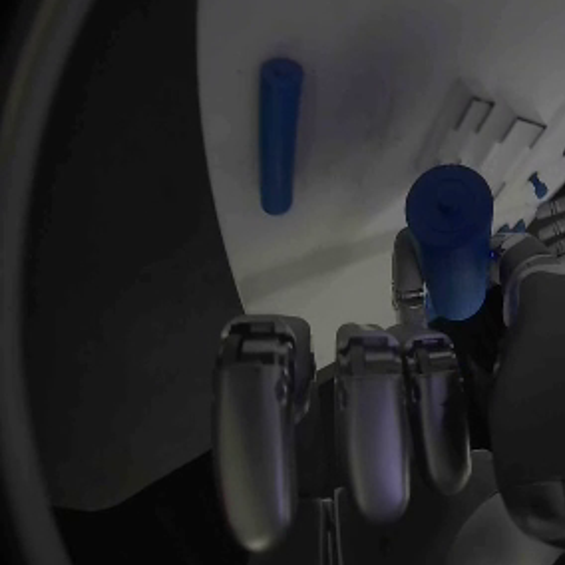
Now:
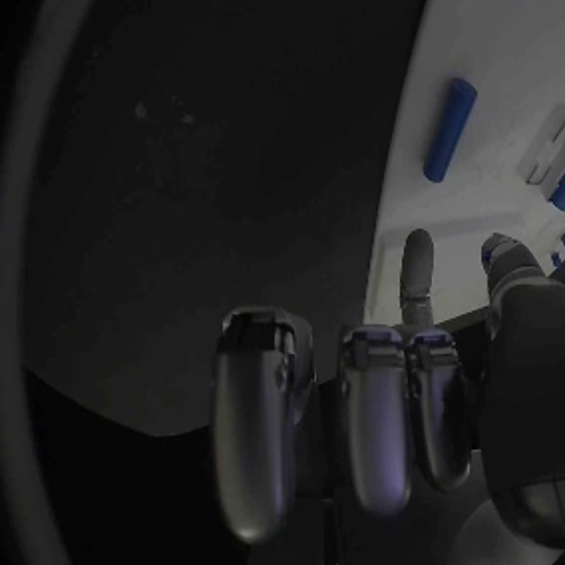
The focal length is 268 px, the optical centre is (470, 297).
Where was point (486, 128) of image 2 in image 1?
[349, 124]
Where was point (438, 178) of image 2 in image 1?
[281, 208]
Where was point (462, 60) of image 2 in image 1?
[279, 31]
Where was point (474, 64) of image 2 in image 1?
[301, 33]
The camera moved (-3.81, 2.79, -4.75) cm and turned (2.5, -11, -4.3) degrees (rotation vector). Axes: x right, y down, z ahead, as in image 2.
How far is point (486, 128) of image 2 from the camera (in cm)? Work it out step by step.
Same point in image 1: (349, 124)
Lens distortion: too large to triangulate
Depth ≈ 15.9 cm
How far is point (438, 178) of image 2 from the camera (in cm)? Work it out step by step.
Same point in image 1: (281, 208)
Lens distortion: too large to triangulate
Depth ≈ 15.2 cm
